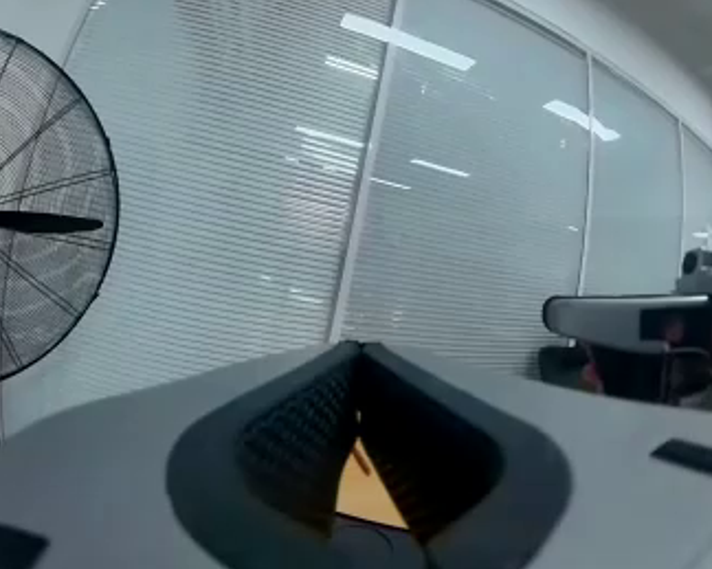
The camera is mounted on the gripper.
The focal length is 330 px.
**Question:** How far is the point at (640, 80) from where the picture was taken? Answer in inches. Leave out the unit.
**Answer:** 53.4

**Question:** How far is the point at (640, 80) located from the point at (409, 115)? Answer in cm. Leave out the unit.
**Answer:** 166.2

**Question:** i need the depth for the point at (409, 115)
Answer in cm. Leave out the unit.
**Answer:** 103.0

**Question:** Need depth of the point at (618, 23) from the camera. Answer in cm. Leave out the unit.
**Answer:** 126.7

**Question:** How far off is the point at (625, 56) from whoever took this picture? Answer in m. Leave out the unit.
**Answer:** 1.304

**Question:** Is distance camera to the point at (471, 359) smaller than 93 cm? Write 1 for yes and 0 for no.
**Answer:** 0

